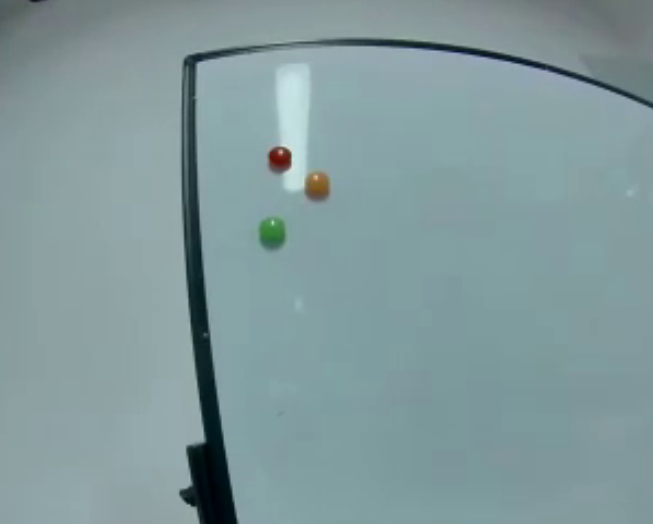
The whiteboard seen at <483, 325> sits 36.7 cm from the camera.
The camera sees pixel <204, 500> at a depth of 26.3 cm.
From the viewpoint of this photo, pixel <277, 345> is 34.2 cm away.
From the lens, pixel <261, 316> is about 35.3 cm away.
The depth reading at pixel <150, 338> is 34.3 cm.
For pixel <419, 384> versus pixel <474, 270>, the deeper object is pixel <474, 270>.
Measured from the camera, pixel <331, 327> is 35.3 cm away.
